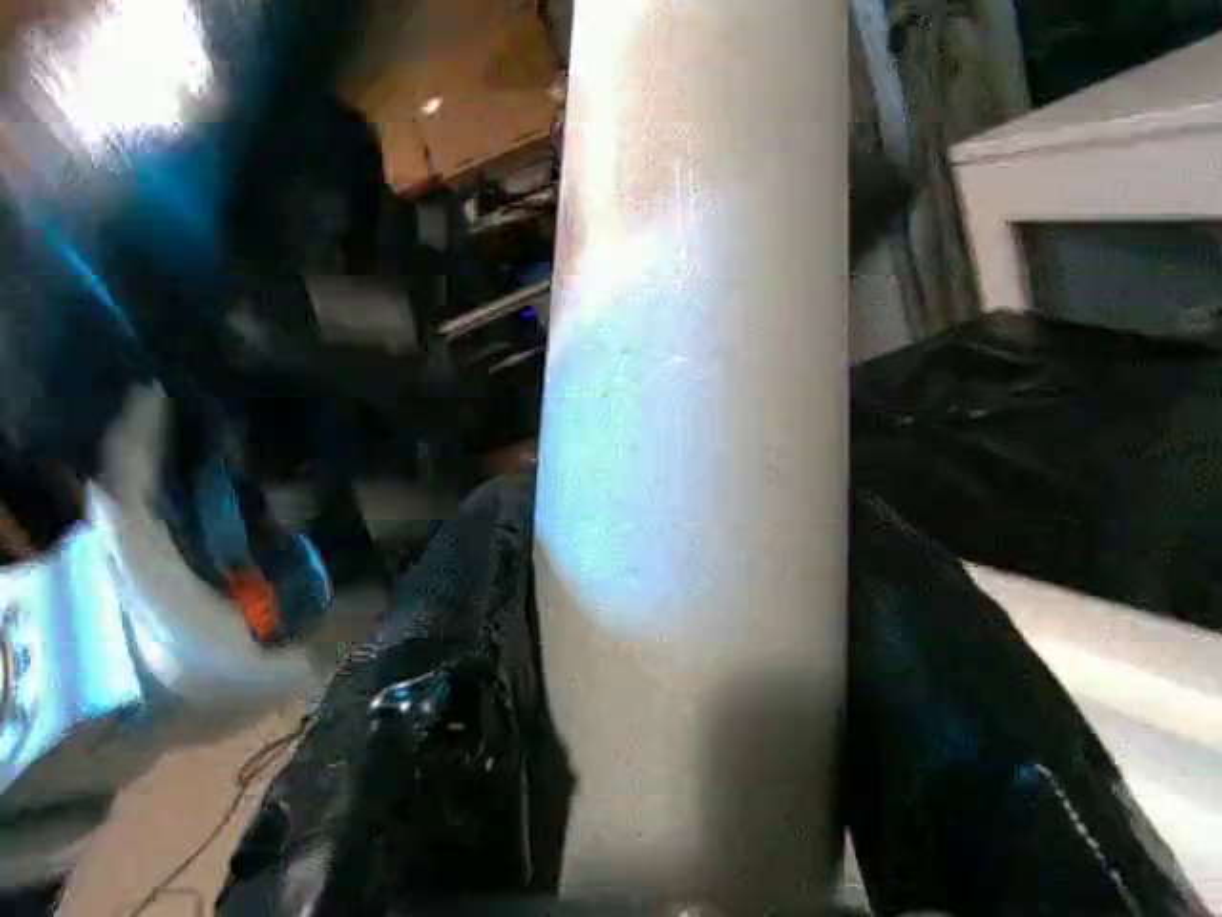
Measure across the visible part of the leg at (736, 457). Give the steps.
Actual size ≈ 3.7 cm
Edge pixels: (538, 454), (847, 459)
Size in the image = √((847 − 538)² + (459 − 454)²) = 309 px
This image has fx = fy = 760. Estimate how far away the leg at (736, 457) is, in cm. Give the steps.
Distance = focal length × actual size ÷ size in the image = 760 × 3.7 ÷ 309 = 9.1 cm
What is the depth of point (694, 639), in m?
0.078
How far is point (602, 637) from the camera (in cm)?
8.1
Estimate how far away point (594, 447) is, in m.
0.086
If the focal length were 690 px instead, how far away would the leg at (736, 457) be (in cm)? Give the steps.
Distance = focal length × actual size ÷ size in the image = 690 × 3.7 ÷ 309 = 8.3 cm
